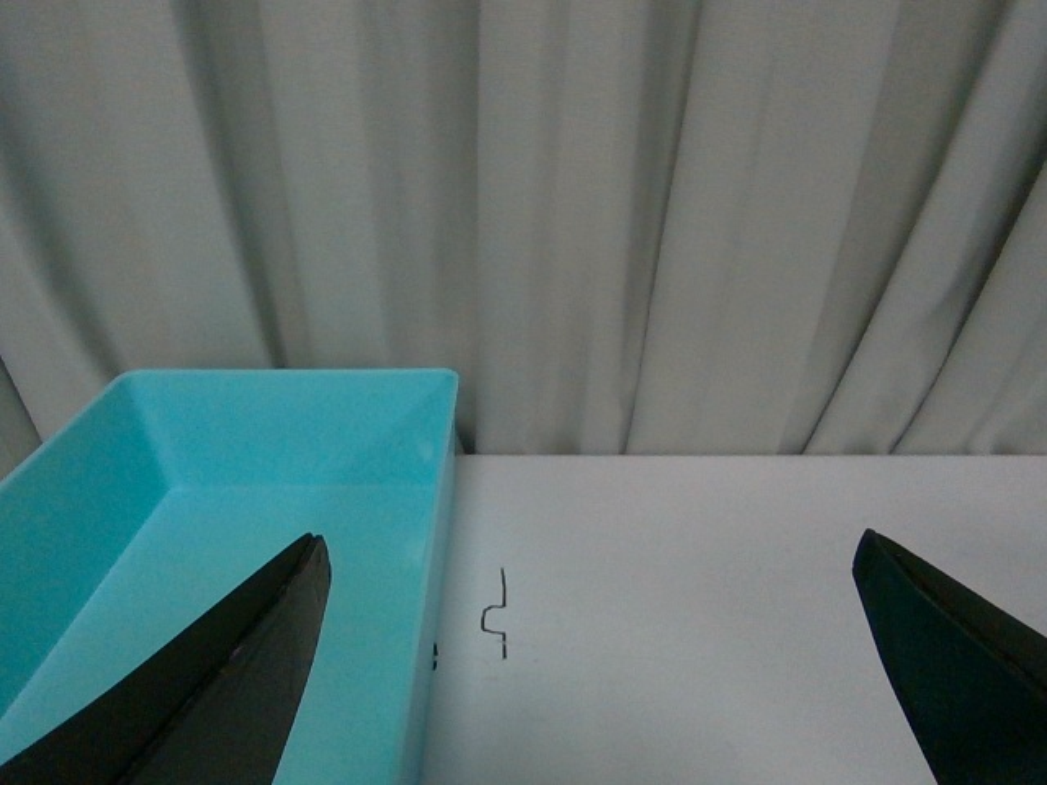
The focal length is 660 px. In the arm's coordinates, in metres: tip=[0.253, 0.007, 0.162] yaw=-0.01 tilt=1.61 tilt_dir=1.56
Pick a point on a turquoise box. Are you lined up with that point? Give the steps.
Turquoise box: at (395, 493)
Going straight down, the gripper lands: below the image
Offset right in the image ~ -0.099 m
Offset up in the image ~ 0.330 m
Image right, in the arm's axes = (cos(yaw), sin(yaw)) = (cos(-0.01), sin(-0.01)) = (1.000, -0.010)
Image up, in the arm's axes = (-sin(yaw), cos(yaw)) = (0.010, 1.000)
Move = offset right * image right + offset up * image up = -0.099 * (1.000, -0.010) + 0.330 * (0.010, 1.000) = (-0.096, 0.331) m
Target = tip + move = (0.253, 0.007) + (-0.096, 0.331) = (0.157, 0.338) m
Distance to move = sqrt((-0.096)**2 + 0.331**2) = 0.345 m
Lined up (within 0.02 m)? 0.345 >= 0.02, so no
